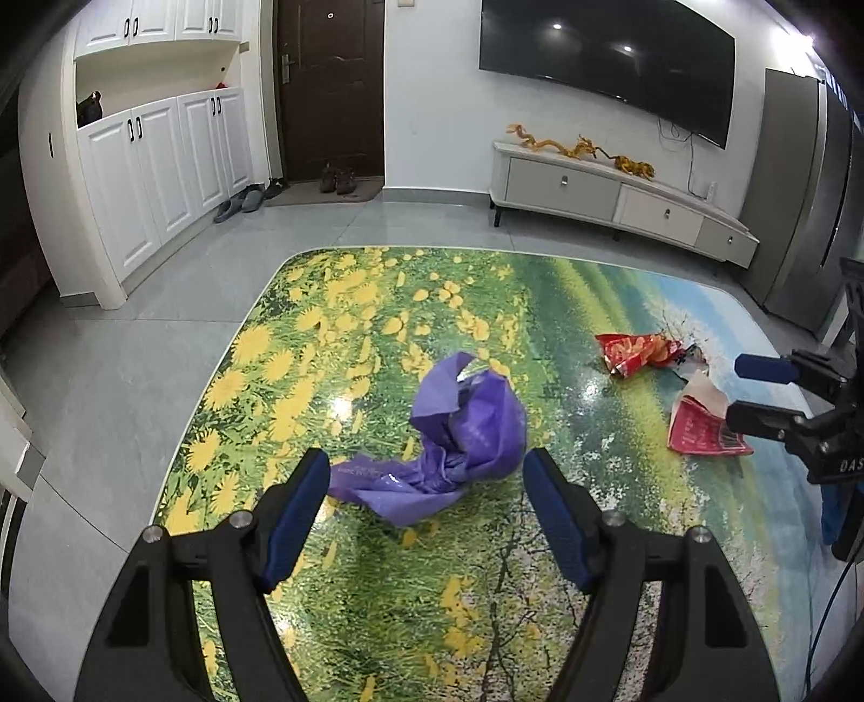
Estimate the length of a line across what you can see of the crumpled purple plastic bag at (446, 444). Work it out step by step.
True span ≈ 6.7 cm
Endpoints: (377, 514), (509, 383)
Apparent span = √((509 − 377)² + (514 − 383)²) = 186 px
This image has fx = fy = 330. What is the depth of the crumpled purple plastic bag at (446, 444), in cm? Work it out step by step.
Depth = focal length × true span ÷ apparent span = 330 × 6.7 ÷ 186 = 11.9 cm
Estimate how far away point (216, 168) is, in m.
1.557
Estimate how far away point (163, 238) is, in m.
1.291
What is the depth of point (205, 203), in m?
1.567
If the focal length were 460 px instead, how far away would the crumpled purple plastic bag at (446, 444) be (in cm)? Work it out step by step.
Depth = focal length × true span ÷ apparent span = 460 × 6.7 ÷ 186 = 16.6 cm
